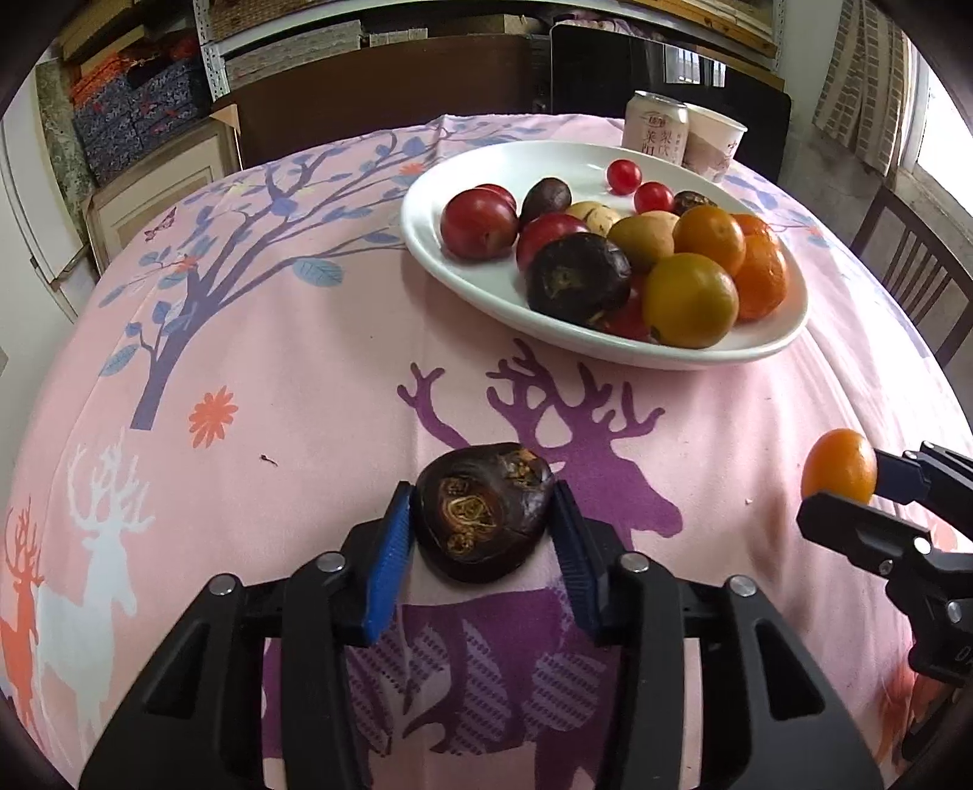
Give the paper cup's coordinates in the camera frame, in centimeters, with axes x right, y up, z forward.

(22.7, 25.7, 24.1)

